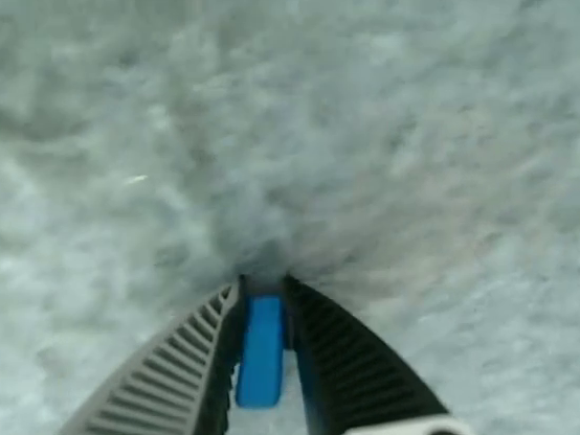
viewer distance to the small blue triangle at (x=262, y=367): 10 cm.
